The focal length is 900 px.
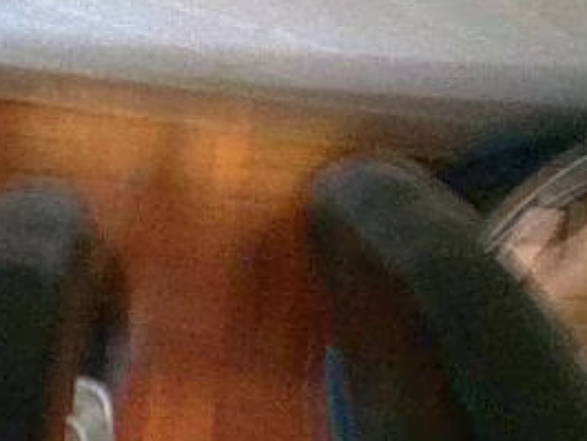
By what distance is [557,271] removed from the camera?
0.502 meters

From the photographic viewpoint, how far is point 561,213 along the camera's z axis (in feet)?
1.601

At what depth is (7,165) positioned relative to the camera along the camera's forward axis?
0.639 meters

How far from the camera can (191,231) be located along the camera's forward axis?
66.0cm

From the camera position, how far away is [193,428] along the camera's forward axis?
0.674 meters

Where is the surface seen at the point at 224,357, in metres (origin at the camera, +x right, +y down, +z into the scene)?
(-0.052, 0.101, 0.671)

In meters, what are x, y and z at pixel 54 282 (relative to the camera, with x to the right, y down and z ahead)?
(-0.019, 0.005, 0.071)

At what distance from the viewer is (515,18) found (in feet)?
1.033

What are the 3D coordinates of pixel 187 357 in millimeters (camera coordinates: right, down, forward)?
(-80, 101, 668)

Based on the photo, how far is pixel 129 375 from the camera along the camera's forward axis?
2.183 ft

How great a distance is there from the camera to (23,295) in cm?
6.8

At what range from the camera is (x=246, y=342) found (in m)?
0.672
